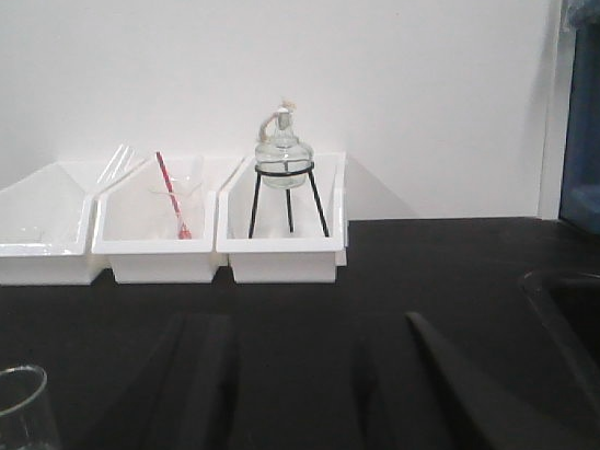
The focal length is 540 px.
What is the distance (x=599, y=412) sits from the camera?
459mm

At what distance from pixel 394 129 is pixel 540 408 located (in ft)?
1.516

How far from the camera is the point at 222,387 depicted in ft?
0.304

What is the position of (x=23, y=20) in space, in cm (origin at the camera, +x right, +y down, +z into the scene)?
(-41.2, -30.6, 80.3)

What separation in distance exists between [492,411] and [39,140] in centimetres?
92.8

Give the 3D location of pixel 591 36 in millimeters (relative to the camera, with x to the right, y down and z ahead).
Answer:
(381, -247, 709)

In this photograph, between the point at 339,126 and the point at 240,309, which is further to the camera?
the point at 339,126

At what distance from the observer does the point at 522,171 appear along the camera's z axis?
0.821 m

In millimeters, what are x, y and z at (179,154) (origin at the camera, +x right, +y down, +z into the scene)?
(-194, -113, 865)

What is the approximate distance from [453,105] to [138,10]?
480mm

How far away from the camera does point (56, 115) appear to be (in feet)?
2.810

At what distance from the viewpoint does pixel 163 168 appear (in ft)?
2.576

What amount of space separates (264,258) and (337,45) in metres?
0.334

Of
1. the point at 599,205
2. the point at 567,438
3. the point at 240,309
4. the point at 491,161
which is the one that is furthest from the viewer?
the point at 491,161

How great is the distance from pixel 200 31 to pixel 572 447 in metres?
0.800

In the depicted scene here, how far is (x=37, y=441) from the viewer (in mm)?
412

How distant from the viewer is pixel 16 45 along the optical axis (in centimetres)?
81.9

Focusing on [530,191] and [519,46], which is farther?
[530,191]

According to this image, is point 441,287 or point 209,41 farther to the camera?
point 209,41

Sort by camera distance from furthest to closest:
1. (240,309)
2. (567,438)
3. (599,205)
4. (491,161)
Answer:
(491,161) > (599,205) > (240,309) > (567,438)

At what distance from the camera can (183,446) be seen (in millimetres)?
75

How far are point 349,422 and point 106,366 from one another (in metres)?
0.255

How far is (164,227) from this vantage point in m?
0.788
